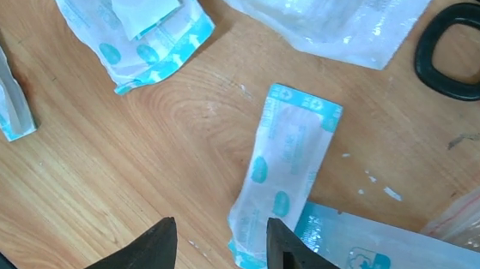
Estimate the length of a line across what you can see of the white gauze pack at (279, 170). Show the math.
True span ≈ 8.8 cm
Endpoints: (243, 268), (308, 94)
Span in pixels = √((308 − 243)² + (268 − 94)²) = 186 px
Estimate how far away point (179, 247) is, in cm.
20.4
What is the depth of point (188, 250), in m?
0.20
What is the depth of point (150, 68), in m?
0.17
